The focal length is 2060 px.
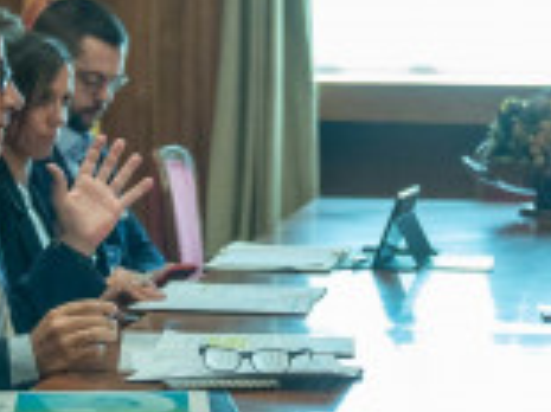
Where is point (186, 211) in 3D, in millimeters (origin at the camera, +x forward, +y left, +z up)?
(5784, 250, -15)

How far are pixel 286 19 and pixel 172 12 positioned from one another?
415mm

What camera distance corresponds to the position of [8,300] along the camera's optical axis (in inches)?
147

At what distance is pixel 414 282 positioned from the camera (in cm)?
410

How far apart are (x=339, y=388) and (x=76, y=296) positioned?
3.62ft

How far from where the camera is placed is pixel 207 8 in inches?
292

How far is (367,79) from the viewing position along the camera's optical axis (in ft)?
25.1

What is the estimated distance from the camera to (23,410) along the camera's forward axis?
2.45 meters

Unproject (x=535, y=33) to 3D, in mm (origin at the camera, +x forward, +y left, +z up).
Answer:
(7526, -941, 626)

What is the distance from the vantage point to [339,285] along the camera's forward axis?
13.3 ft

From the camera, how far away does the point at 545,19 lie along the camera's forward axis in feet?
24.6

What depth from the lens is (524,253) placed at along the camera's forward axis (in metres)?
4.70

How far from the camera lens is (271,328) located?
11.0 ft

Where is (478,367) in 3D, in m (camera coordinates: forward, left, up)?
(2.99, -0.29, -0.23)

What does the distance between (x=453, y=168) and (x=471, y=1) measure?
0.64 metres

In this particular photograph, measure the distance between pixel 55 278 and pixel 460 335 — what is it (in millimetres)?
836

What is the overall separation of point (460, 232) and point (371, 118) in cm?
244
